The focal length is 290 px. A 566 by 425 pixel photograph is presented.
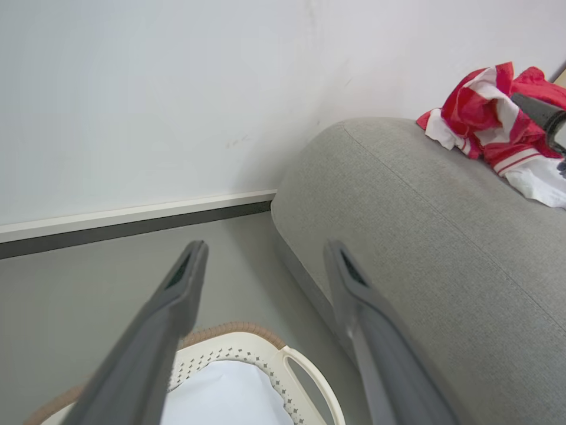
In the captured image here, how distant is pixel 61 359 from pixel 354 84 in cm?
71.0

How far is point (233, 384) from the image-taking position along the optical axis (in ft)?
1.181

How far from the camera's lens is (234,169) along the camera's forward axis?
1.967ft

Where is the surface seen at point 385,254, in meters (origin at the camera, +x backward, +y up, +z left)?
(-0.398, -0.057, -0.137)

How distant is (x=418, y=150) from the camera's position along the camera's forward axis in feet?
1.461

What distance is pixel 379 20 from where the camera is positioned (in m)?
0.544

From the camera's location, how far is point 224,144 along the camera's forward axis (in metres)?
0.539

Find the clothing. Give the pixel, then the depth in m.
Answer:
(489, 118), 0.410 m

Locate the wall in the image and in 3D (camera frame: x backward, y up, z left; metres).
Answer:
(58, 88), at (-0.324, 0.151, 0.271)

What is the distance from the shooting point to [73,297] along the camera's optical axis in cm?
42.0

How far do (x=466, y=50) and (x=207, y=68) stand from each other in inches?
27.42

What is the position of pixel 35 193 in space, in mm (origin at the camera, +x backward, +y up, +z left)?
(-390, 28, 366)

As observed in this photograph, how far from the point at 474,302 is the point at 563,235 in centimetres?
17.2

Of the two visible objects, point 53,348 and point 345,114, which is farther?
point 345,114

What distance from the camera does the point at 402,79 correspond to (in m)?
0.711

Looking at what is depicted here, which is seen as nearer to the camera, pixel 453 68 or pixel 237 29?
pixel 237 29

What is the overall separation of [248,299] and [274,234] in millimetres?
140

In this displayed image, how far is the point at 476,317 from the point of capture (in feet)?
1.083

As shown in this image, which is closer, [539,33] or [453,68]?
[453,68]
